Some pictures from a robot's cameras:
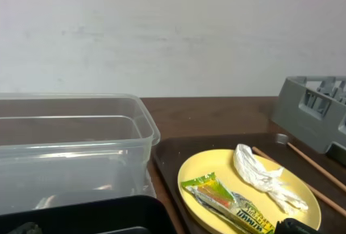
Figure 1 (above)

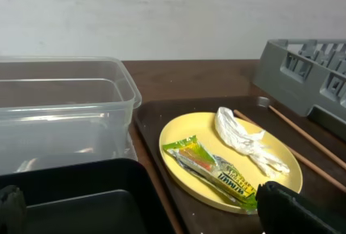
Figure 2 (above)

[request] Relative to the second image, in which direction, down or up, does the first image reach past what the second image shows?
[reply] up
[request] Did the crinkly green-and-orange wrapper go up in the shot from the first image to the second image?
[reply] yes
